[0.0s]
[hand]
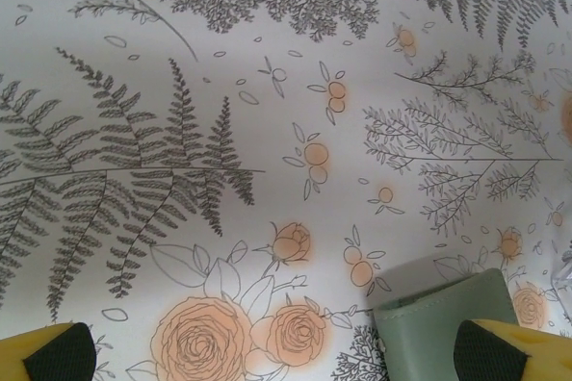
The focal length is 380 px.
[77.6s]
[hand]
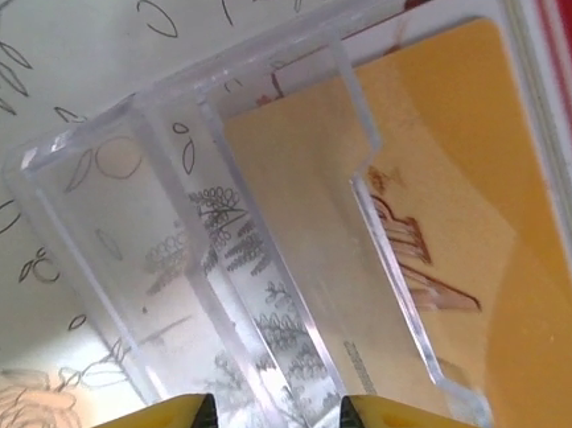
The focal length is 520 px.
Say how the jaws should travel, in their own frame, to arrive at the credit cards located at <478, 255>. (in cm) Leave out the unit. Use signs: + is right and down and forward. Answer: +3.6, -2.7, +1.3
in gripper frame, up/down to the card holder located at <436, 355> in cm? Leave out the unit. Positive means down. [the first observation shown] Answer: +6.1
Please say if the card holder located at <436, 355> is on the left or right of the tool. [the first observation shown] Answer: right
